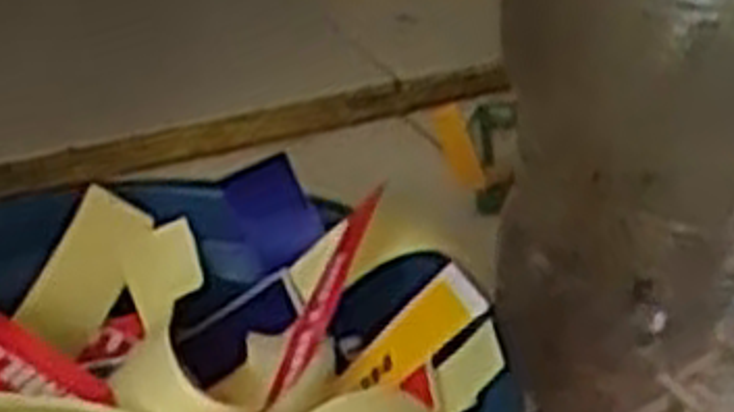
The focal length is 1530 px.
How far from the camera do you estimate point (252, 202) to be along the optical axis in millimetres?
796

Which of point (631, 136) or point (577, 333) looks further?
point (577, 333)

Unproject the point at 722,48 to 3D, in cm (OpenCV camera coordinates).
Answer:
(15.8, -7.0, 67.6)

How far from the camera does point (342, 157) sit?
3.852ft

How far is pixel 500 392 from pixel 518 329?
176 mm

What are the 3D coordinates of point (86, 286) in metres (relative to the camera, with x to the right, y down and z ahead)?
(-0.144, 0.041, 0.794)

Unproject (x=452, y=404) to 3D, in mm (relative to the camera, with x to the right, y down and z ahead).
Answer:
(38, 88, 687)

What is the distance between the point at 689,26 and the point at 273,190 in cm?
23.6

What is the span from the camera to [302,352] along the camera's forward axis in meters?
0.741

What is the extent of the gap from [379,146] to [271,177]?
1.285 feet

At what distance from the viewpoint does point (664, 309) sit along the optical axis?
0.761m

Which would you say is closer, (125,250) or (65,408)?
(65,408)

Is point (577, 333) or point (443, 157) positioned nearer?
point (577, 333)

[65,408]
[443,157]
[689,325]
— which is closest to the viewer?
[65,408]

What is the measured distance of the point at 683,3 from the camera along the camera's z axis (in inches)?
27.06

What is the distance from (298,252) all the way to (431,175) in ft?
1.237

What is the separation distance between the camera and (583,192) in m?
0.739

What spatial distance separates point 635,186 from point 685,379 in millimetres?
102

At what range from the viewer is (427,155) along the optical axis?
1.180 m

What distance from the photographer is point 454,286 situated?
29.56 inches

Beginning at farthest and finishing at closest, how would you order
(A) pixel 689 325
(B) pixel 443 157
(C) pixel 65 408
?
(B) pixel 443 157
(A) pixel 689 325
(C) pixel 65 408

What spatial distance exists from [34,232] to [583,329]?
0.926 feet

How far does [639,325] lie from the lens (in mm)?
768
